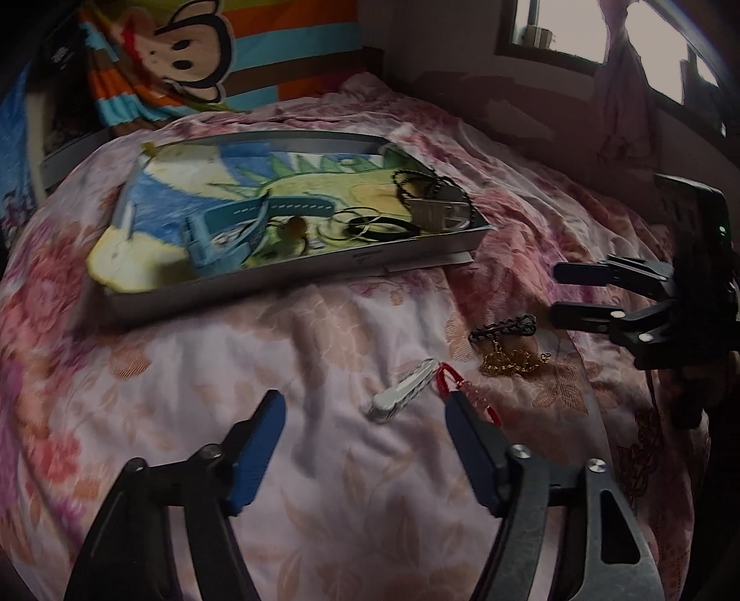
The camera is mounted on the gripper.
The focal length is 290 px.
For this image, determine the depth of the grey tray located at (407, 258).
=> 238 millimeters
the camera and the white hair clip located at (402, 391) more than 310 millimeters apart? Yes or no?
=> no
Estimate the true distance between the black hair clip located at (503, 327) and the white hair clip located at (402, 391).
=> 108 millimeters
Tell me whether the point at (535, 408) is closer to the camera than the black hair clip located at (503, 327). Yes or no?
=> yes
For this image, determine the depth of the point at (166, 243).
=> 179 millimeters
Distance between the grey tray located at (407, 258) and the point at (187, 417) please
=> 202 millimeters
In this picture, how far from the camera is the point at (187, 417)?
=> 116 millimeters
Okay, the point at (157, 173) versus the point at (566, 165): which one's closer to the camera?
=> the point at (157, 173)
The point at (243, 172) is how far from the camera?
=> 274 millimeters
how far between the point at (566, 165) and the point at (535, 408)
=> 1088 millimeters
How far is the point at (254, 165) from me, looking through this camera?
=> 285 millimeters
